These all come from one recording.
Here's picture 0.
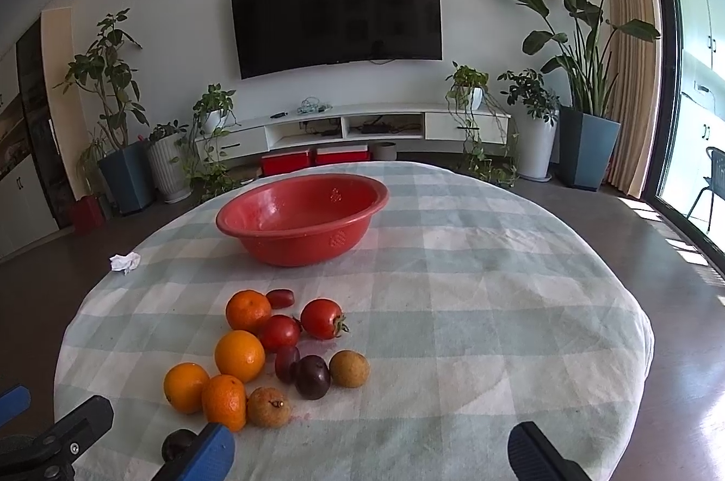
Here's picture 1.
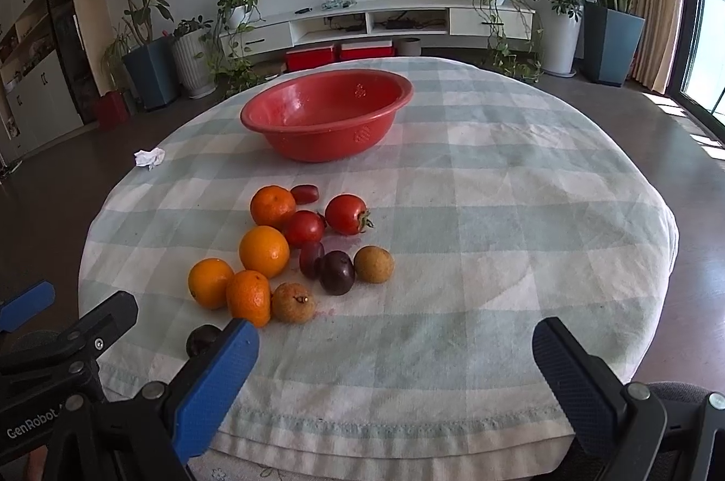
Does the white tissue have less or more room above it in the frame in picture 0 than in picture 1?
More
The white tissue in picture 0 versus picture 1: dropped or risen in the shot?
Dropped
